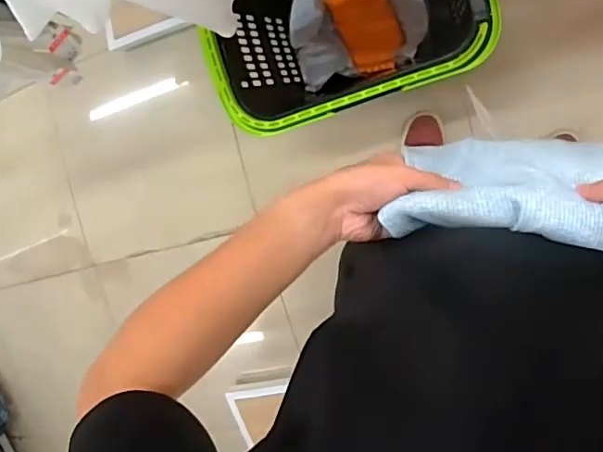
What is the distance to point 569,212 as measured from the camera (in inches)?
17.05

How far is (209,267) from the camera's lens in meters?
0.450

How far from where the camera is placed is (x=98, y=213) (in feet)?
5.781

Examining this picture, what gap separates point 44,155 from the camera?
1778 millimetres

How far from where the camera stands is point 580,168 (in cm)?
47.3

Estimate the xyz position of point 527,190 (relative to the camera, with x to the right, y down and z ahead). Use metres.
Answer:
(0.182, -0.028, 0.440)

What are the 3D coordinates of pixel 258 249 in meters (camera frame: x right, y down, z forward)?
(-0.035, 0.018, 0.457)

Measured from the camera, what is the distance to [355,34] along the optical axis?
1.310 metres

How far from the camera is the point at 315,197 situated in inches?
18.25

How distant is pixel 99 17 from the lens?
607 millimetres

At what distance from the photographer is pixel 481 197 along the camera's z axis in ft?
1.476

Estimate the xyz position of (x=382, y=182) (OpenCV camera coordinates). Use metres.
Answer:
(0.067, -0.037, 0.478)
